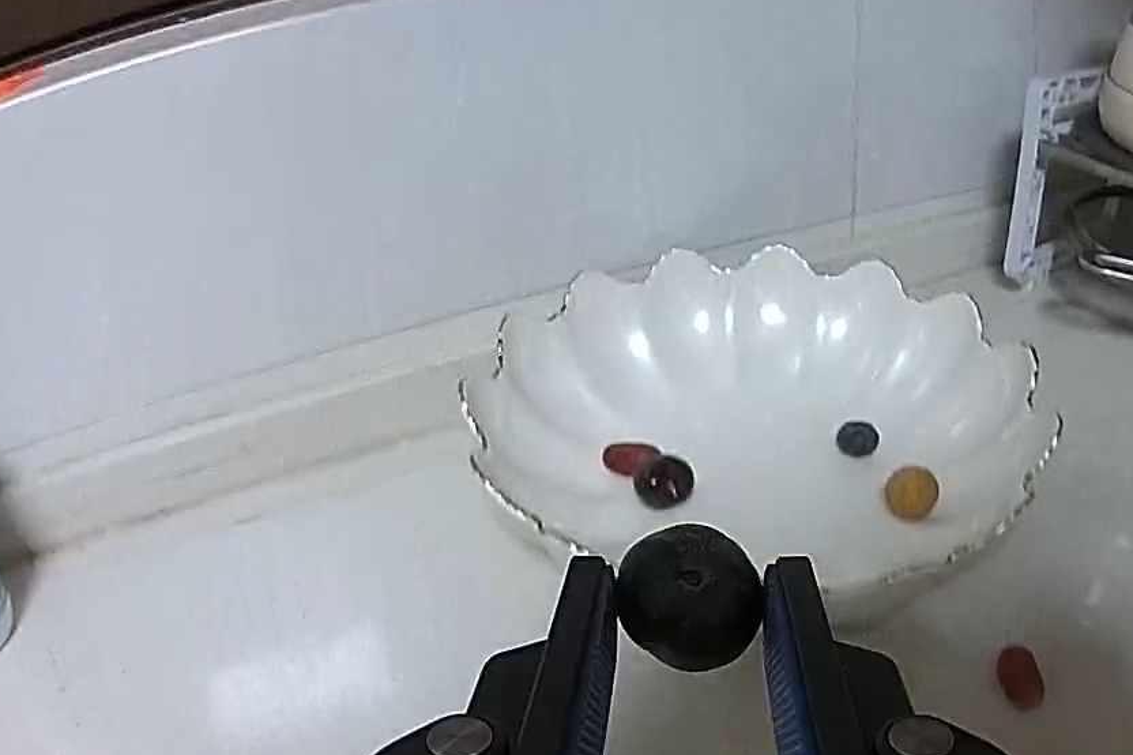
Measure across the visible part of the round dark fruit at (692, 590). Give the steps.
True span ≈ 2.1 cm
Endpoints: (649, 653), (730, 538)
Span in the image = √((730 - 649)² + (653 - 538)²) = 141 px
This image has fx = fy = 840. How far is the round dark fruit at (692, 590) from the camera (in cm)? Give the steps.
Distance from the camera = focal length × true span / span in the image = 840 × 2.1 / 141 = 12.5 cm
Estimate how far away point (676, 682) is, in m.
0.332
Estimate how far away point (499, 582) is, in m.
0.383
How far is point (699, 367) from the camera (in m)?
0.504
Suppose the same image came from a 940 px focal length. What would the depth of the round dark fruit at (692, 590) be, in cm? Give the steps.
Distance from the camera = focal length × true span / span in the image = 940 × 2.1 / 141 = 14.0 cm
